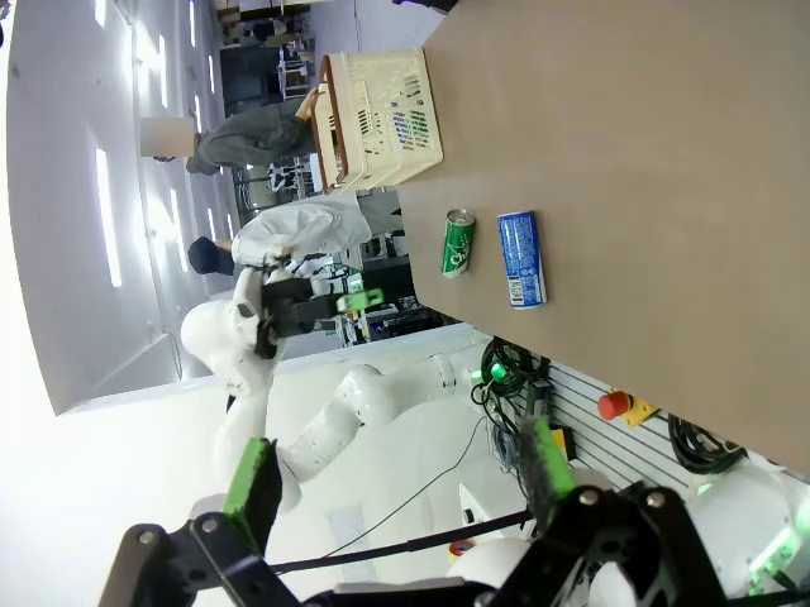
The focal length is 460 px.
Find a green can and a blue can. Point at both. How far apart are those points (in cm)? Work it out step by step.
Green can: pixel (457, 243), depth ≈ 83.0 cm
Blue can: pixel (520, 257), depth ≈ 61.4 cm
Difference across the image ≈ 8.1 cm
Depth difference = 83.0 - 61.4 = 21.6 cm
Total distance = √(difference across the image² + depth difference²) = √(8.1² + 21.6²) = 23.1 cm
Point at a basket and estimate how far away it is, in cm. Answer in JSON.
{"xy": [380, 119], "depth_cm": 84.7}
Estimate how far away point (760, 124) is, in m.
0.253
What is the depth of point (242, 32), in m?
5.077
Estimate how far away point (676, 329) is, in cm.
40.4
